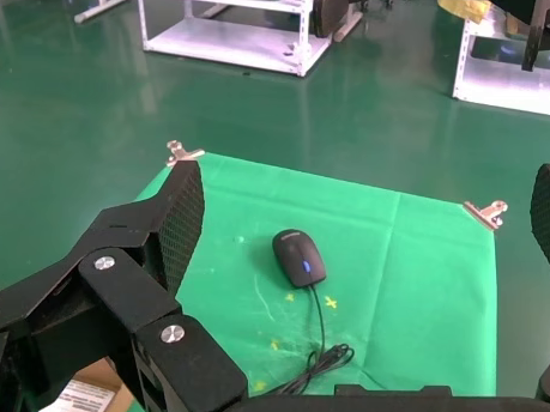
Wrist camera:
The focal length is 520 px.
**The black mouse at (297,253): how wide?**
about 5.8cm

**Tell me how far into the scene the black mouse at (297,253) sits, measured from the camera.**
about 73.7cm

